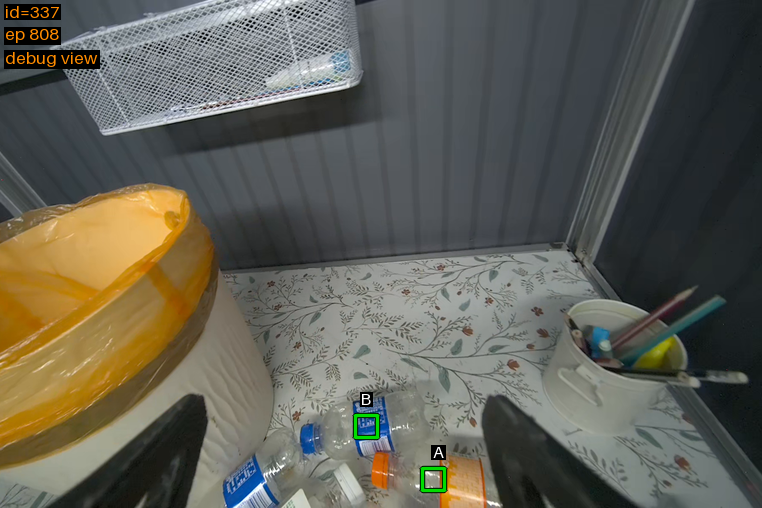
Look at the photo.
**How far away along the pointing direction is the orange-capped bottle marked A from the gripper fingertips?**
About 92 millimetres along the axis.

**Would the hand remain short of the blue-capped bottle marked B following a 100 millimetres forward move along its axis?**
yes

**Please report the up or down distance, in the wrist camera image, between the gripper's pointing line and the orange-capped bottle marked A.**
Estimate: 231 millimetres down.

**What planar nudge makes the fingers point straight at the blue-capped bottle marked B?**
Roughly 28 millimetres to the right and 235 millimetres down.

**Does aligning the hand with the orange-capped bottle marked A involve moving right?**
yes

